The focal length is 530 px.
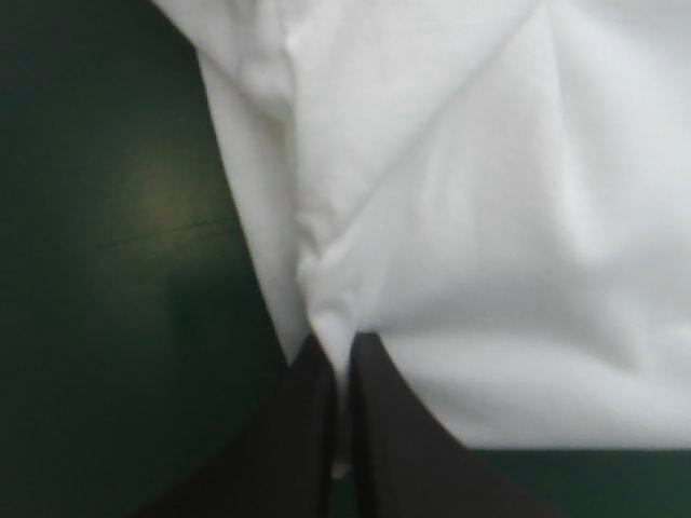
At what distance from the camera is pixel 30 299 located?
0.425ft

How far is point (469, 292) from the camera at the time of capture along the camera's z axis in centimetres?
11.7

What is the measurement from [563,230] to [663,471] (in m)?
0.063

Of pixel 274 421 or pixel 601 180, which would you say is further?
pixel 601 180

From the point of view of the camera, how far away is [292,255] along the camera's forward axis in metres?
0.120

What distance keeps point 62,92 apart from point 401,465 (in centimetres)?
10.2

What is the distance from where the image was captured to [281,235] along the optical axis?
0.119 metres

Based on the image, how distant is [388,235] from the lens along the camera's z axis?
0.117 metres

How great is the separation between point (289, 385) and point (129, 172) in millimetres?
61

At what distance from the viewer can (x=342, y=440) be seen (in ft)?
0.376

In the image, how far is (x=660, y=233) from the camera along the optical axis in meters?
0.113

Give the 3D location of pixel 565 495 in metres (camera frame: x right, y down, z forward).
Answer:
(0.053, 0.063, 0.128)

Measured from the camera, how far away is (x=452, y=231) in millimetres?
115

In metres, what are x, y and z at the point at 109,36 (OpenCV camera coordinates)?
(-0.048, -0.041, 0.112)

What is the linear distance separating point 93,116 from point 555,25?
0.324 ft

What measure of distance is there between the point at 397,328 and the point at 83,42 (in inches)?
3.59

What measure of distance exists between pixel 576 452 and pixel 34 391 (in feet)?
0.434

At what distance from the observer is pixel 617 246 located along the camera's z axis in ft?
0.371

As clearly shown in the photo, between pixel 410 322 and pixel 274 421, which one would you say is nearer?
pixel 274 421

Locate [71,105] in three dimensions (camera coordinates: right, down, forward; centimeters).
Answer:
(-5.8, -2.7, 11.6)

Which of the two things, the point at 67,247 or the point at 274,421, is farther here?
the point at 67,247
